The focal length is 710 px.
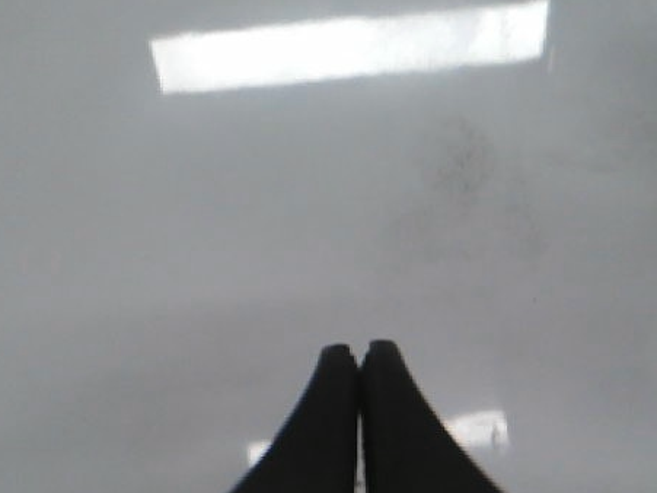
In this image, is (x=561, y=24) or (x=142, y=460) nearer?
(x=142, y=460)

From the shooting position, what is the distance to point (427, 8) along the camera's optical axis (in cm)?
24.0

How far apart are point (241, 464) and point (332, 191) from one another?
8.5cm

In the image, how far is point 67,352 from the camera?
0.216 meters

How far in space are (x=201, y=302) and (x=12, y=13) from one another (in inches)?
4.62

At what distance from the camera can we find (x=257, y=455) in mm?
210

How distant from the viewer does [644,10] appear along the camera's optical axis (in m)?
0.239

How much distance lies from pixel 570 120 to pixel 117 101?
0.148 m

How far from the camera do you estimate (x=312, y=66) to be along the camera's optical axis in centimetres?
23.5

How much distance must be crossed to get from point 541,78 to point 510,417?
110mm

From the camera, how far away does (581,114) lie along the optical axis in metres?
0.231

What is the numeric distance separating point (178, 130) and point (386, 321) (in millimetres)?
90

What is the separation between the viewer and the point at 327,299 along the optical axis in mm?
219

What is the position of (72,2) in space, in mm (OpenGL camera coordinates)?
(-86, 82, -241)

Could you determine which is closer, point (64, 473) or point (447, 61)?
point (64, 473)

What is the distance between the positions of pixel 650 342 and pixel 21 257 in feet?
0.630

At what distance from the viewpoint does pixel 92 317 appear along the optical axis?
21.8cm

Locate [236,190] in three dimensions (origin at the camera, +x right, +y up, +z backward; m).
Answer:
(-0.029, 0.018, -0.226)

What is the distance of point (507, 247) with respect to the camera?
22.2 centimetres

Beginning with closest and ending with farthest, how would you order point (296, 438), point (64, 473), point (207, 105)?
point (296, 438), point (64, 473), point (207, 105)

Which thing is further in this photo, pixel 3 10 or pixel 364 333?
pixel 3 10

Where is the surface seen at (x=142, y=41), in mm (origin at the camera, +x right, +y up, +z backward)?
(-62, 68, -237)

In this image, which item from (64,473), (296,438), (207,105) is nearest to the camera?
(296,438)
